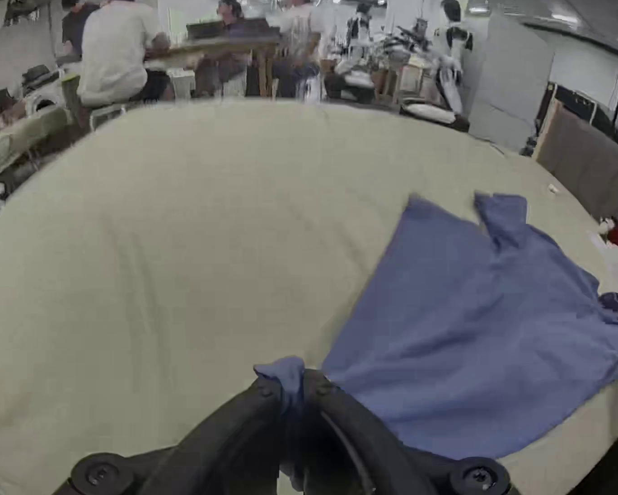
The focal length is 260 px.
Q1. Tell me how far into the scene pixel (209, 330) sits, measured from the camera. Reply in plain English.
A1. Depth: 20.0 centimetres.

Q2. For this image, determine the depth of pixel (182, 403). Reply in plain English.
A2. Maybe 15.0 centimetres.

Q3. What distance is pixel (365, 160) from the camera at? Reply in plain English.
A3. It's 49.7 centimetres away.

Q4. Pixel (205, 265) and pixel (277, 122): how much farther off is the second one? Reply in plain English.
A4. Pixel (277, 122) is farther by 38.5 centimetres.

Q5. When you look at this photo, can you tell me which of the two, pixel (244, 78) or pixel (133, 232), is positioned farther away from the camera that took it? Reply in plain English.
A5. pixel (244, 78)

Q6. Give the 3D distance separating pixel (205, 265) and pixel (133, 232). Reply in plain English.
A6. Estimated: 12.3 centimetres.

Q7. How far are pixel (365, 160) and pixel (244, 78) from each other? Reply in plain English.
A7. ~215.9 centimetres

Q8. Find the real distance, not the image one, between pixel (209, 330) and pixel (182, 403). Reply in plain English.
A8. Best guess: 6.6 centimetres.

